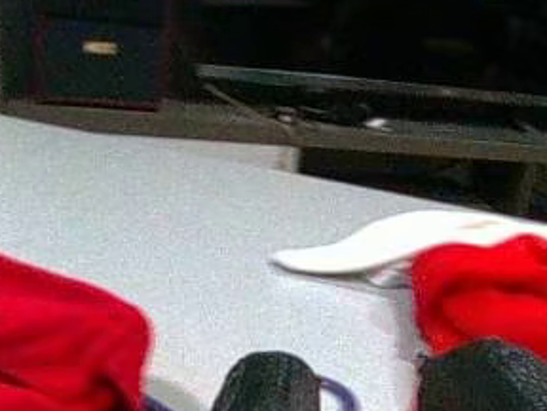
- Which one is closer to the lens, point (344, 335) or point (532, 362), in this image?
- Point (532, 362).
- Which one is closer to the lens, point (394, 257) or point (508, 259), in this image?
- Point (508, 259).
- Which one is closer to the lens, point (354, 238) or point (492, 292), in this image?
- Point (492, 292).
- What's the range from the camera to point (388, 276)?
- ~55 cm.
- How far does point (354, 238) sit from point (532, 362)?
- ~53 cm.
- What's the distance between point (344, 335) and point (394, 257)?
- ~10 cm.
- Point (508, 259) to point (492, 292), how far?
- ~3 cm.
